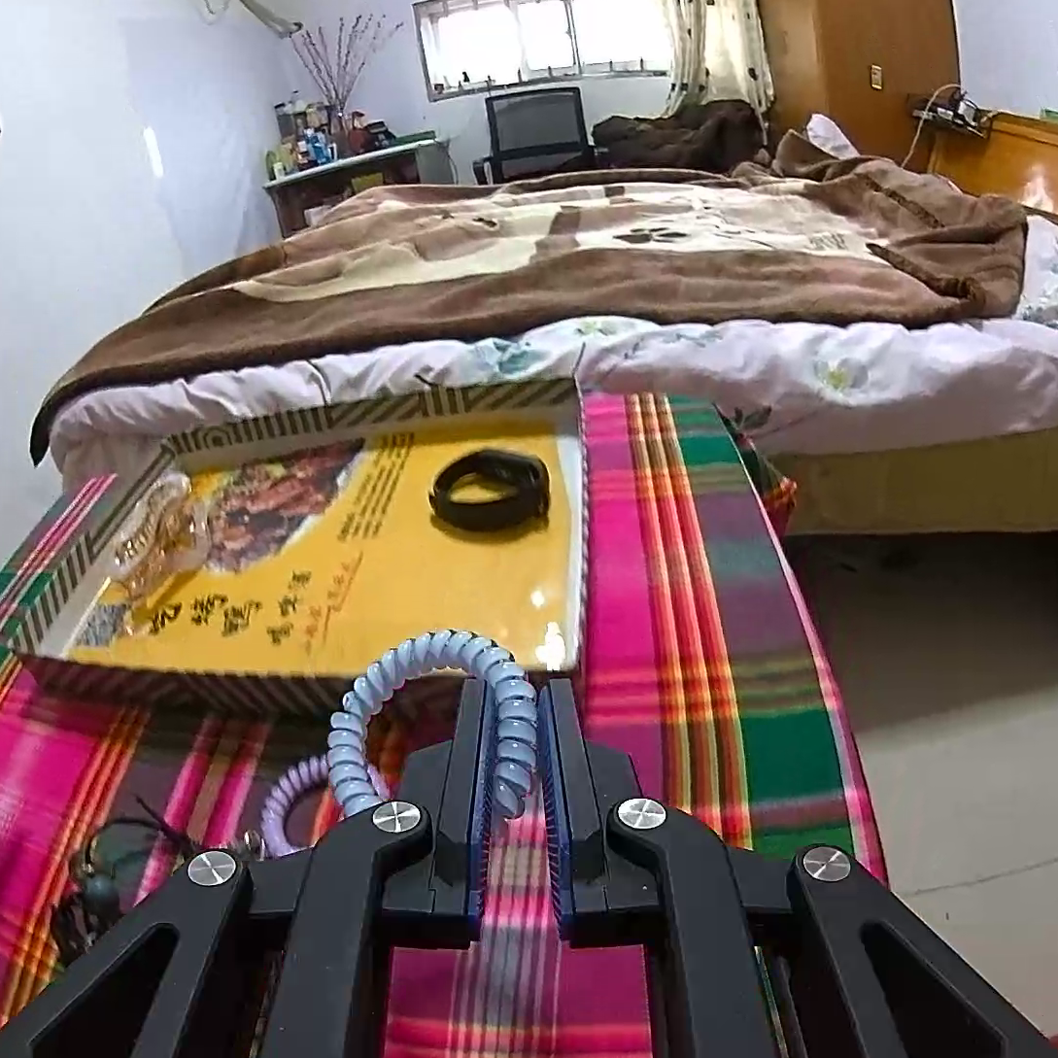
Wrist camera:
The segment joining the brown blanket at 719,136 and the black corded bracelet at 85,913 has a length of 2.650 metres.
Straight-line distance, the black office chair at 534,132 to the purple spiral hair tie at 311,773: 2.754 metres.
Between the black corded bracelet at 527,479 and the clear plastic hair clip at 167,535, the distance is 0.215 metres.
